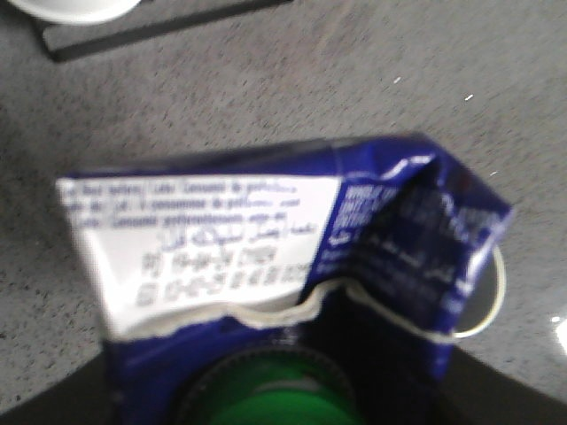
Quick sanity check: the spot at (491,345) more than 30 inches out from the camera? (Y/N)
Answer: N
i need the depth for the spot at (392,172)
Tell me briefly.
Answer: Estimated at 2.8 inches.
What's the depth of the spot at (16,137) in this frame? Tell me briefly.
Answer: The camera is 12.7 inches from the spot at (16,137).
